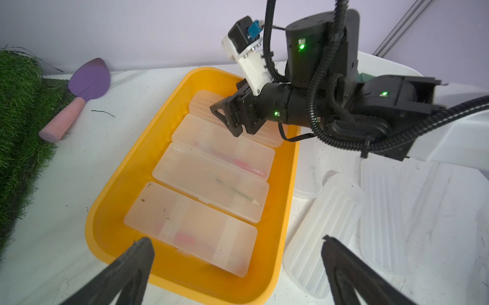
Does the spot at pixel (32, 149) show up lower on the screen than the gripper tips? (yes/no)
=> No.
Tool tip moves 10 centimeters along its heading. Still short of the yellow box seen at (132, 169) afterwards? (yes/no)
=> Yes.
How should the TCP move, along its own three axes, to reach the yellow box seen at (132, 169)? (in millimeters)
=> Left by 163 millimeters, down by 53 millimeters, forward by 157 millimeters.
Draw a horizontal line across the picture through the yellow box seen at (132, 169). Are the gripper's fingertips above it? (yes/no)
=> No.
